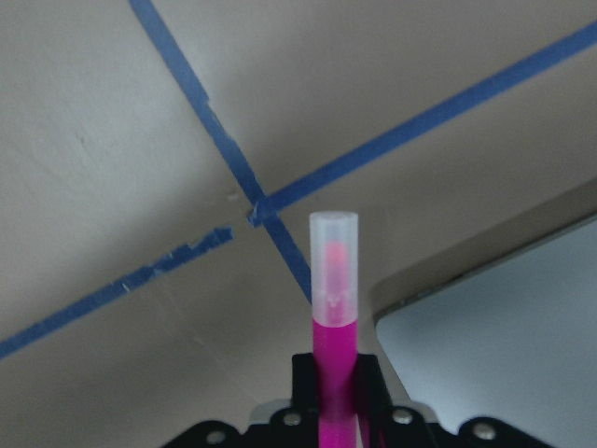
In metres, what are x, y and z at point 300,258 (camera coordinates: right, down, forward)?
(0.000, 0.018, 0.237)

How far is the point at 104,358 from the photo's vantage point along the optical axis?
0.257 meters

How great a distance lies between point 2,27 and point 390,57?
193 mm

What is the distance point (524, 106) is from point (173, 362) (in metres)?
0.236

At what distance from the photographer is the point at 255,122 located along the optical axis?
0.220 metres

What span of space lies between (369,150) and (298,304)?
0.093 meters

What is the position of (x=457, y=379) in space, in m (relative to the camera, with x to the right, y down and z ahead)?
(0.087, 0.086, 0.241)

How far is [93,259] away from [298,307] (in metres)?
0.118

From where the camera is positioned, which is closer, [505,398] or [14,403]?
[505,398]

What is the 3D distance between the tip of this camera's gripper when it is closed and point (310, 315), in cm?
8.5

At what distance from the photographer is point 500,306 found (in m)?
0.231

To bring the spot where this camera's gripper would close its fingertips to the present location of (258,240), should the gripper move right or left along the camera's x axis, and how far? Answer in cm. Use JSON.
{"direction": "left", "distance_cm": 3.5}

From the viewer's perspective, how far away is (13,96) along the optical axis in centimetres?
22.2

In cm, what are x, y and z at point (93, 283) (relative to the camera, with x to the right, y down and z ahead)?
(-11.8, 3.3, 24.5)

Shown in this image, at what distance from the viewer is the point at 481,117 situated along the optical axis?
0.214 meters

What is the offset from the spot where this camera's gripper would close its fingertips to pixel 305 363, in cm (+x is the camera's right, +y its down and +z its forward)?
(-1.1, -1.0, -1.2)

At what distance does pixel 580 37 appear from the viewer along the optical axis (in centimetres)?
20.4

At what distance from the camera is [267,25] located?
0.683 feet

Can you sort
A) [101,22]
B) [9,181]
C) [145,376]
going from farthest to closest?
1. [145,376]
2. [9,181]
3. [101,22]

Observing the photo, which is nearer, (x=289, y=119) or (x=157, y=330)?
(x=289, y=119)

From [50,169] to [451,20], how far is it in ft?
0.710

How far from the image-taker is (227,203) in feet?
0.756

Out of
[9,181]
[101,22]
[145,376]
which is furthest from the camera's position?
[145,376]

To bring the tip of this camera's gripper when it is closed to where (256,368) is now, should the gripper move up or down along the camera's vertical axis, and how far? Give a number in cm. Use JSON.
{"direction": "down", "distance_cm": 2.6}

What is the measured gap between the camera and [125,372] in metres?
0.259

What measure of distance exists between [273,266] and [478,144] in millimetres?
124

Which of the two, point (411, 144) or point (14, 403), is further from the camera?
point (14, 403)
